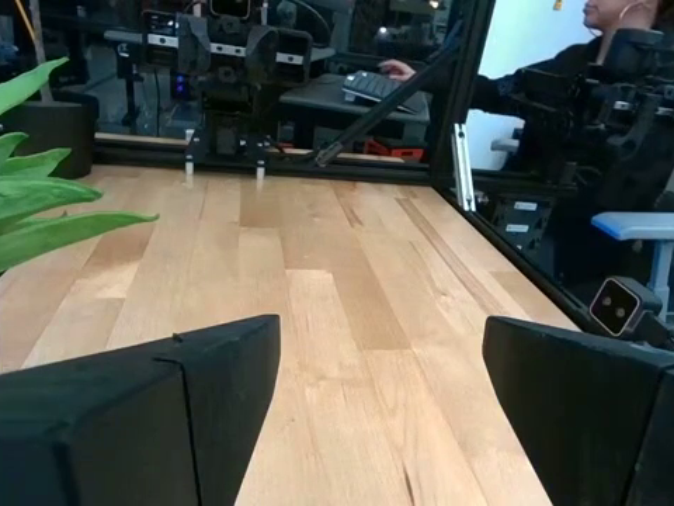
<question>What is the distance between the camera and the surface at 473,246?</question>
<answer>About 670 millimeters from the camera.</answer>
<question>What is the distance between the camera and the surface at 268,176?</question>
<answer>About 867 millimeters from the camera.</answer>
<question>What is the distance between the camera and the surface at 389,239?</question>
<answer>About 656 millimeters from the camera.</answer>
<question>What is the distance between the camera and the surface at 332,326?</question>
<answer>About 430 millimeters from the camera.</answer>
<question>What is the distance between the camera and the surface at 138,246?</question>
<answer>About 528 millimeters from the camera.</answer>
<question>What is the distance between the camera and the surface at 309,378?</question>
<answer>About 360 millimeters from the camera.</answer>
